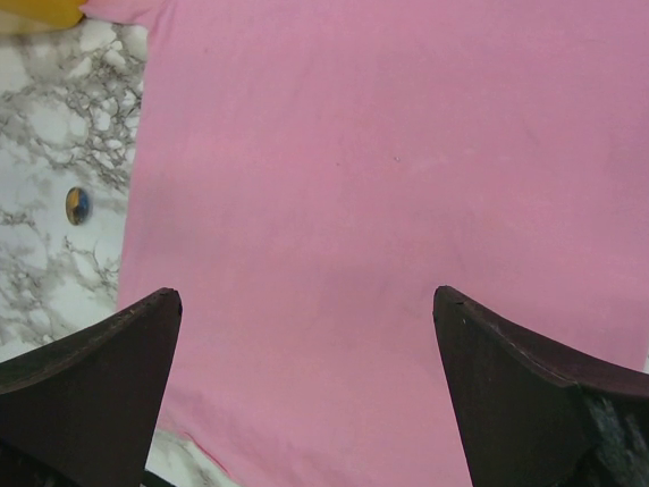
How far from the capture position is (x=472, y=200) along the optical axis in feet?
1.03

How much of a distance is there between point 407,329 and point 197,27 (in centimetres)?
33.8

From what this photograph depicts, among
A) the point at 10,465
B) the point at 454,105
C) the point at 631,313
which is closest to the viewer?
the point at 10,465

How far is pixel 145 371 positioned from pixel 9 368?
0.04 m

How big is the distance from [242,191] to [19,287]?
37.0 centimetres

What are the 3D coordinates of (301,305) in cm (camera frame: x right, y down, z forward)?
(-2.0, 5.3, 38.0)

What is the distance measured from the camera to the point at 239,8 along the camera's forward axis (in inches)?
15.68

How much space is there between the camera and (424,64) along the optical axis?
327 millimetres

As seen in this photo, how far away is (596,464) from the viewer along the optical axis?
6.2cm

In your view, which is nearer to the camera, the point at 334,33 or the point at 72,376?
the point at 72,376

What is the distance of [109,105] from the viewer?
47.8cm

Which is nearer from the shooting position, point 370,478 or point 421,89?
point 421,89

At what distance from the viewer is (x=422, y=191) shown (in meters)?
0.33

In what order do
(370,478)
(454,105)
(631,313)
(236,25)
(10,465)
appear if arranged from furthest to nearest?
(236,25) > (370,478) > (454,105) > (631,313) > (10,465)

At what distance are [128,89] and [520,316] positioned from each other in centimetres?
43.3

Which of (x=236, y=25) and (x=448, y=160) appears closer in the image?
(x=448, y=160)

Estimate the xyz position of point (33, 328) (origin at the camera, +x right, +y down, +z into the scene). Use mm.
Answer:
(-366, 107, 555)

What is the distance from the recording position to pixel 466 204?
317 mm

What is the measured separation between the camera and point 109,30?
1.560 ft

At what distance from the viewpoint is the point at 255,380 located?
404 mm

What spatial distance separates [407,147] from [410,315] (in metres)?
0.13

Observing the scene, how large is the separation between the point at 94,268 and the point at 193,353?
0.16 meters

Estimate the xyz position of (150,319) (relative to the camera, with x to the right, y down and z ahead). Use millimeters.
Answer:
(-48, 21, 122)
